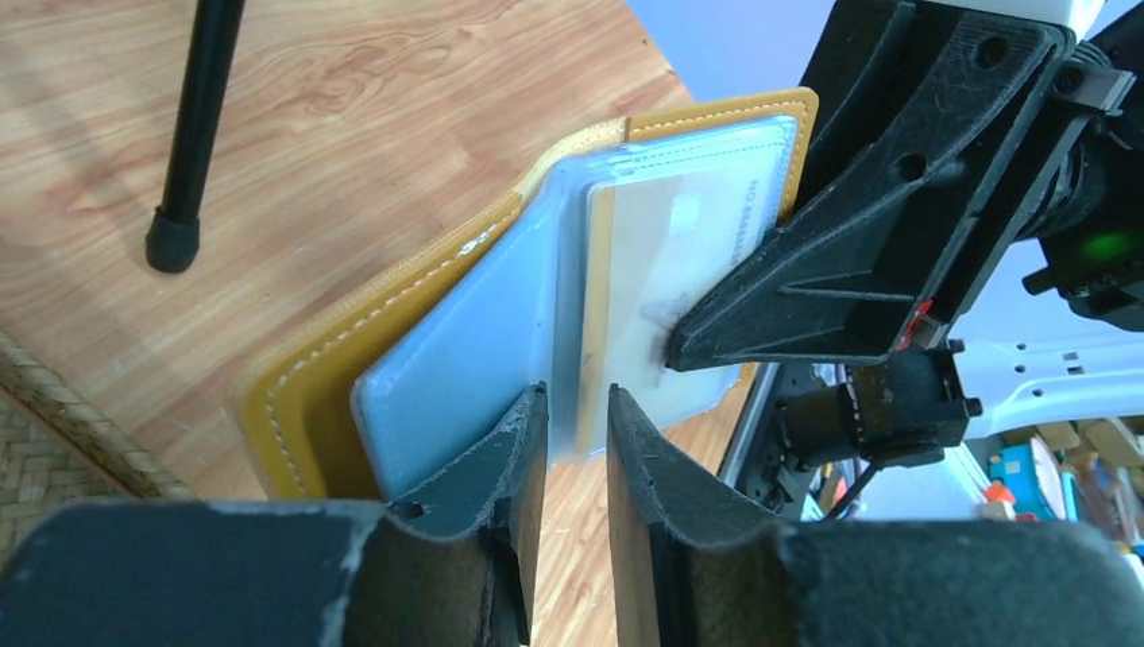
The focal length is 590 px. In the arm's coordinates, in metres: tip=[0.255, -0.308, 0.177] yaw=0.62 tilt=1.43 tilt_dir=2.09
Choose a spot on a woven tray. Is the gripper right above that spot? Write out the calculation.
Woven tray: at (73, 458)
Spot straight below the gripper: (577, 397)
Gap right in the image ~ -0.104 m
Gap up in the image ~ 0.001 m
Image right, in the arm's axes = (cos(yaw), sin(yaw)) = (cos(0.62), sin(0.62)) = (0.814, 0.581)
Image up, in the arm's axes = (-sin(yaw), cos(yaw)) = (-0.581, 0.814)
Move = gap right * image right + gap up * image up = -0.104 * (0.814, 0.581) + 0.001 * (-0.581, 0.814) = (-0.085, -0.060) m
New position = tip + move = (0.255, -0.308) + (-0.085, -0.060) = (0.170, -0.368) m
Length of the move = sqrt((-0.085)**2 + (-0.060)**2) = 0.104 m
Lined up (within 0.02 m)? 0.104 >= 0.02, so no
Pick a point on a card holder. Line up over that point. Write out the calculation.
Card holder: at (296, 383)
Spot straight below the gripper: (577, 397)
Gap right in the image ~ -0.068 m
Gap up in the image ~ -0.019 m (measured in the arm's xy plane; from this camera angle, the point appears above the landing spot)
Image right, in the arm's axes = (cos(yaw), sin(yaw)) = (cos(0.62), sin(0.62)) = (0.814, 0.581)
Image up, in the arm's axes = (-sin(yaw), cos(yaw)) = (-0.581, 0.814)
Move = gap right * image right + gap up * image up = -0.068 * (0.814, 0.581) + (-0.019) * (-0.581, 0.814) = (-0.044, -0.055) m
New position = tip + move = (0.255, -0.308) + (-0.044, -0.055) = (0.211, -0.363) m
Length of the move = sqrt((-0.044)**2 + (-0.055)**2) = 0.070 m
Lined up before the move (within 0.02 m)? 0.070 >= 0.02, so no
